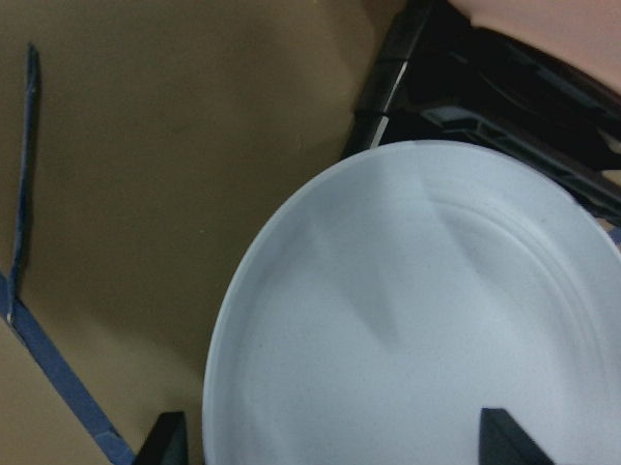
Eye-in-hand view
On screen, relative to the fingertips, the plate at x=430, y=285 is higher.
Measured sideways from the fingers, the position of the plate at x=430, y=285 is 47 millimetres to the right.
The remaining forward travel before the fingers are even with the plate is 49 millimetres.
